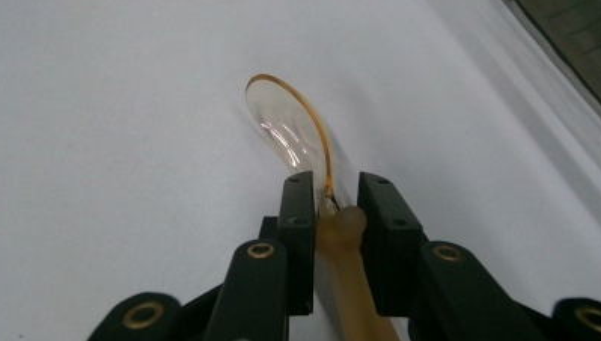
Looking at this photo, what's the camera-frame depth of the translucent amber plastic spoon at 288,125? ~0.120 metres
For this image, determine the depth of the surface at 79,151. ~0.114 metres
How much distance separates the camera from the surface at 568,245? ~0.111 metres
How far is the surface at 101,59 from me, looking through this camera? ~0.127 metres
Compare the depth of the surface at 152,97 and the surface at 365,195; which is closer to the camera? the surface at 365,195
